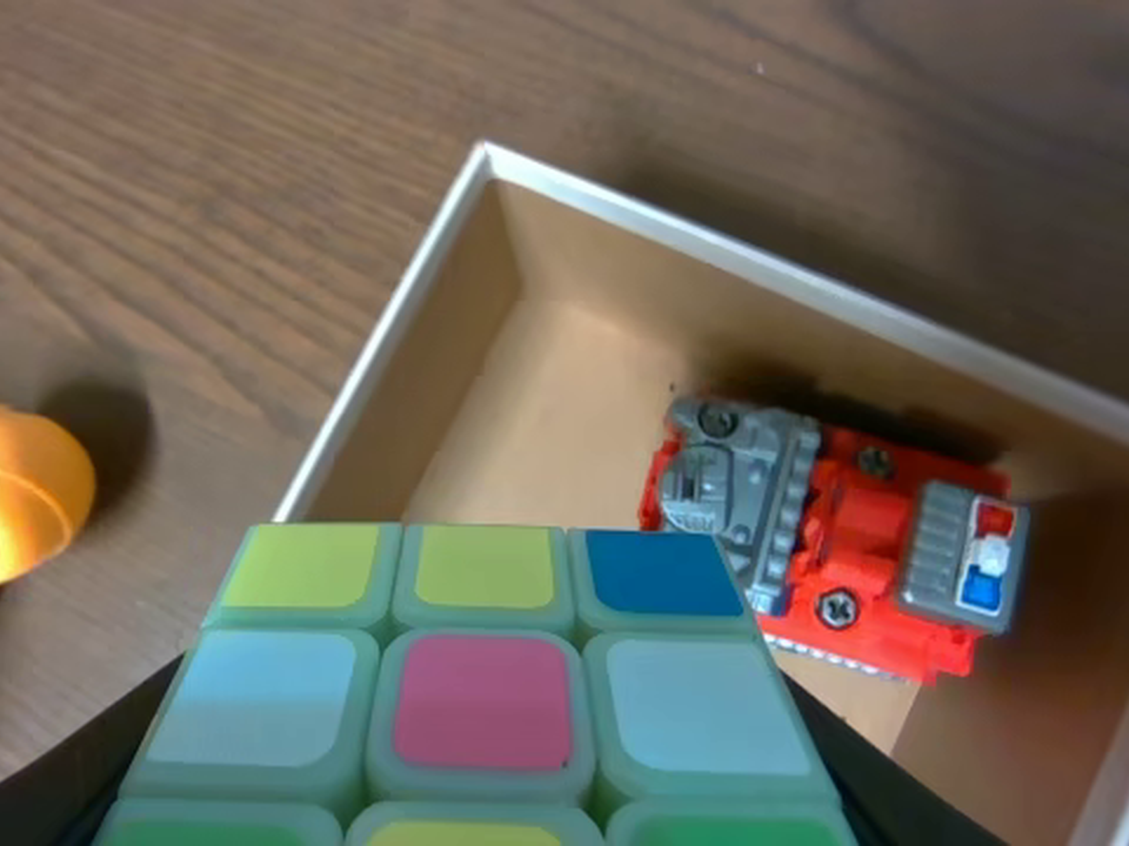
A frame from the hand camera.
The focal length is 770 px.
Quick check: width of the toy @ (x=869, y=529)?
A: 1.8 cm
B: 6.1 cm
C: 3.4 cm
D: 1.0 cm
Answer:
B
What distance is the toy @ (x=869, y=529) from the camera at?
A: 11.7 cm
B: 7.2 cm
C: 31.0 cm
D: 19.1 cm
Answer:
D
